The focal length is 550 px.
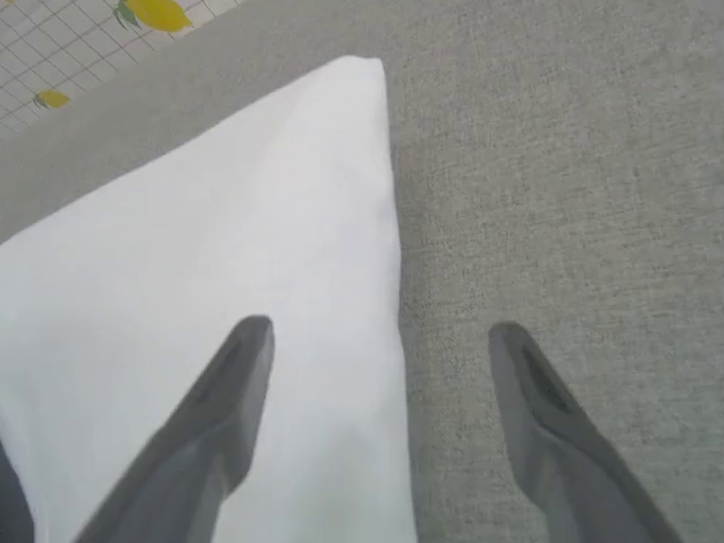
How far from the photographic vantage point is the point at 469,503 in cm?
13.8

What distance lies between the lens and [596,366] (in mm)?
137

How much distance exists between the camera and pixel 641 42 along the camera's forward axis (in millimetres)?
176

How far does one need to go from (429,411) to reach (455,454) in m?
0.01

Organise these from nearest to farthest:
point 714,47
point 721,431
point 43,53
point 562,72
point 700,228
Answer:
point 721,431 → point 700,228 → point 714,47 → point 562,72 → point 43,53

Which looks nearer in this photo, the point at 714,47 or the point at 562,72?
the point at 714,47

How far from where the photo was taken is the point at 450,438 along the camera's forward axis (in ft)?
0.48

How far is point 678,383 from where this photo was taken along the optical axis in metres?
0.13

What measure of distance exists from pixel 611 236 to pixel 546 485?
0.09 m

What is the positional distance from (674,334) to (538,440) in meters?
0.07

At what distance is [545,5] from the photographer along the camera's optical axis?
0.673 feet

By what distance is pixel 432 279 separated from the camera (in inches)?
6.72

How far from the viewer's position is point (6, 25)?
3.069 ft

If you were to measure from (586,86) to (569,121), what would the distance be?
0.01m

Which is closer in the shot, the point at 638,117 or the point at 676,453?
the point at 676,453

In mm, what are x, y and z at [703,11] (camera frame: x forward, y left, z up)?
(171, -107, 82)

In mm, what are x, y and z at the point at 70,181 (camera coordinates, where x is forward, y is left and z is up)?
(336, 179, 55)

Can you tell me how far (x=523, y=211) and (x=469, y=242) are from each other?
0.72 inches

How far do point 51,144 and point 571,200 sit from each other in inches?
15.00

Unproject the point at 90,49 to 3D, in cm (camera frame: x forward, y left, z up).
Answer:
(96.8, 48.0, 39.3)

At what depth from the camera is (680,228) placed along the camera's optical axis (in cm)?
14.3

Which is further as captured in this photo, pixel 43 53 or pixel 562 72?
pixel 43 53

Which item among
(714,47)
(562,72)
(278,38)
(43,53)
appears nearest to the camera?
(714,47)
